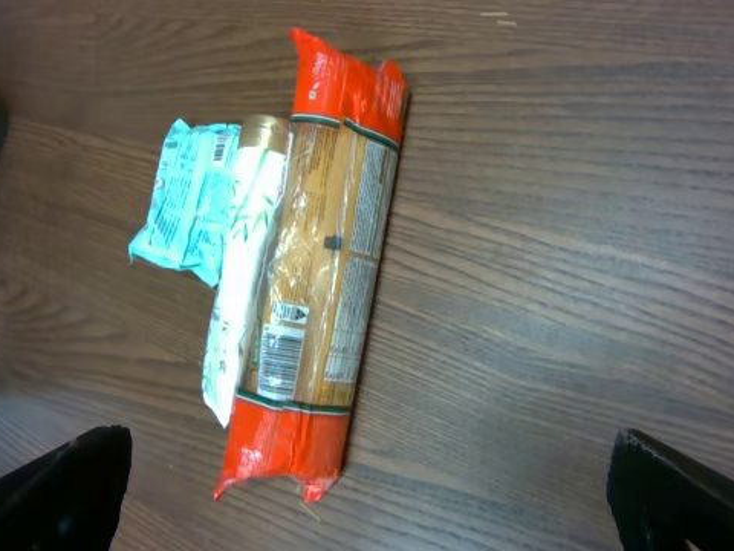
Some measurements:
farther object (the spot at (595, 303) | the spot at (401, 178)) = the spot at (401, 178)
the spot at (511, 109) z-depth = 33.2 cm
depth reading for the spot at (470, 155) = 33.8 cm
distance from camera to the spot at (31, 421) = 45.5 cm
